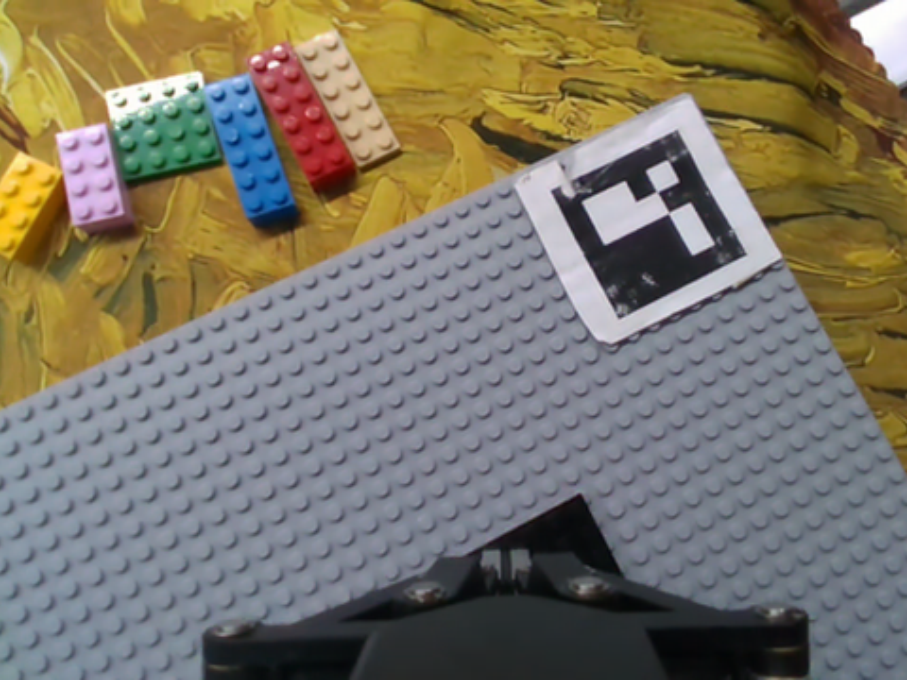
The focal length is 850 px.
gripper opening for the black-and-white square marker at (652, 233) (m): 0.069
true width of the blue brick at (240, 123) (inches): 0.6
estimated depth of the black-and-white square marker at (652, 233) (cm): 28.7
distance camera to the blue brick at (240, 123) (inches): 10.9
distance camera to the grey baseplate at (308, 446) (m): 0.267
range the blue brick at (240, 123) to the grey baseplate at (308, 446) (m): 0.107
